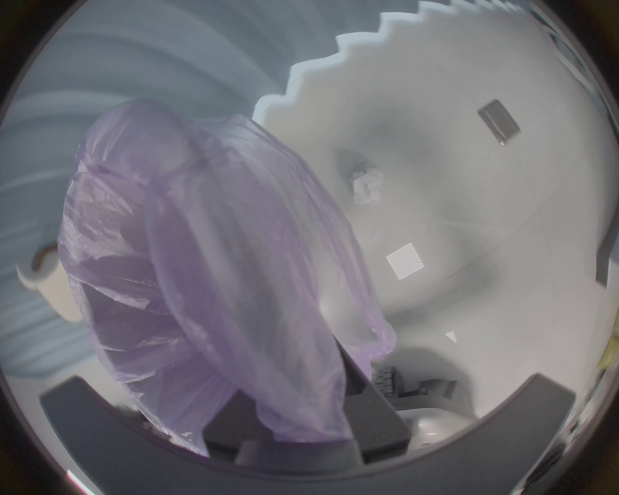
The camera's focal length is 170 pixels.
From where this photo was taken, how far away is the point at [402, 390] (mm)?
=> Approximately 418 mm.
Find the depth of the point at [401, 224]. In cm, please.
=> Approximately 41.1 cm.
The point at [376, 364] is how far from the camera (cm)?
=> Approximately 51.3 cm.
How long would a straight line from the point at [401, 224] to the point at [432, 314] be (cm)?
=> Approximately 28.9 cm.
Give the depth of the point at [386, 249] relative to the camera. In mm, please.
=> Approximately 441 mm.
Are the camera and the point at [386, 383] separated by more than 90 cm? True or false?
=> False.
